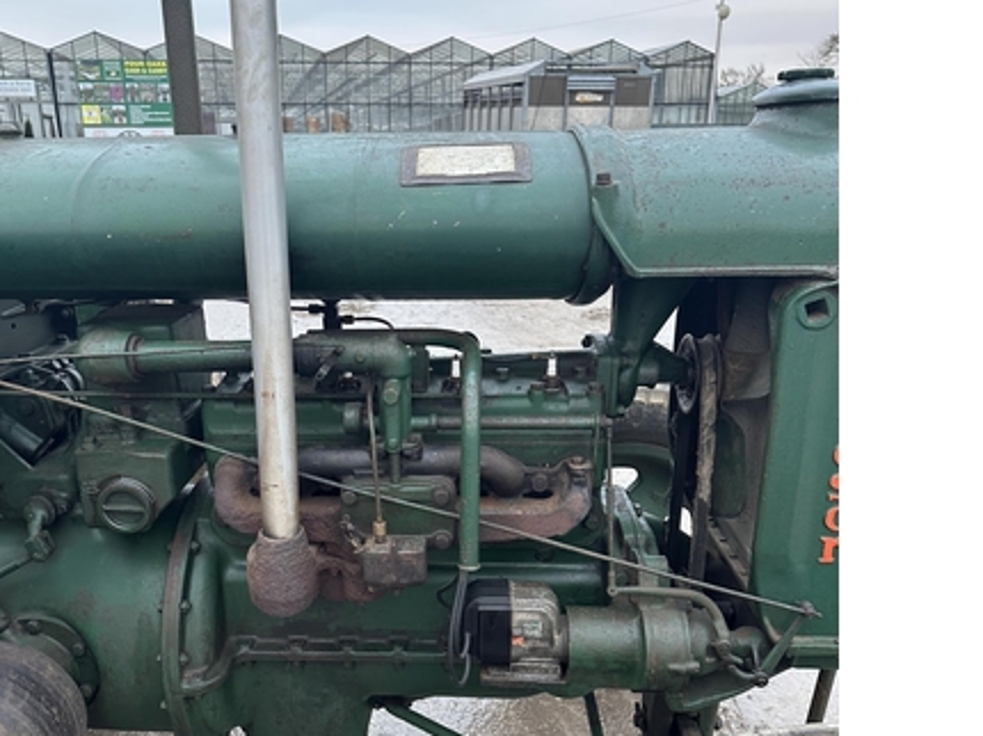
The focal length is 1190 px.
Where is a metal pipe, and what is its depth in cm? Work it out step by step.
Position in the image: (465, 435)
Edge pixels: (451, 332), (478, 565)
Size in the image = sqrt((478 - 451)^2 + (565 - 332)^2) = 235 px
Actual size: about 27.7 cm
Depth = focal length * actual size / size in the image = 1190 * 27.7 / 235 = 140.3 cm
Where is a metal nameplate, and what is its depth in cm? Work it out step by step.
Position in the image: (465, 165)
Edge pixels: (401, 165), (529, 163)
Size in the image = sqrt((529 - 401)^2 + (165 - 163)^2) = 128 px
Actual size: about 15.0 cm
Depth = focal length * actual size / size in the image = 1190 * 15.0 / 128 = 139.5 cm
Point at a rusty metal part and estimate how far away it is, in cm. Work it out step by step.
Position in the image: (341, 549)
Edge pixels: (222, 522), (588, 508)
Size in the image = sqrt((588 - 222)^2 + (522 - 508)^2) = 366 px
Actual size: about 45.6 cm
Depth = focal length * actual size / size in the image = 1190 * 45.6 / 366 = 148.3 cm
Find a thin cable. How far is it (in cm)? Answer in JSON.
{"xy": [408, 506], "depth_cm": 146.8}
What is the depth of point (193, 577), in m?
1.575
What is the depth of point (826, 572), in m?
1.442
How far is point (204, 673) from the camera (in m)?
1.574
